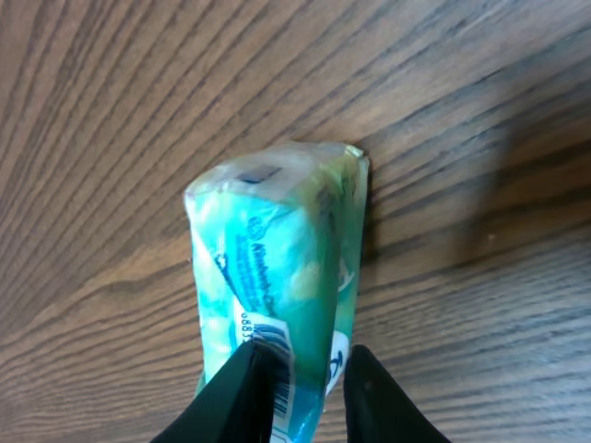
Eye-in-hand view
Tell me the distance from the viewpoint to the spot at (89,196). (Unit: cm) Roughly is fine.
Maybe 18 cm.
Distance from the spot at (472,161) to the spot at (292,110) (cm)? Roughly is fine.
5 cm or so.
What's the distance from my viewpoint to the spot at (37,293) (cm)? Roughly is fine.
I'd estimate 22 cm.
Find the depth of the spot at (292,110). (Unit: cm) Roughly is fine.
The depth is 12 cm.
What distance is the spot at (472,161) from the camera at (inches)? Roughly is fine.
Roughly 4 in from the viewpoint.
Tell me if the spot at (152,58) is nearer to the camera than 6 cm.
No.
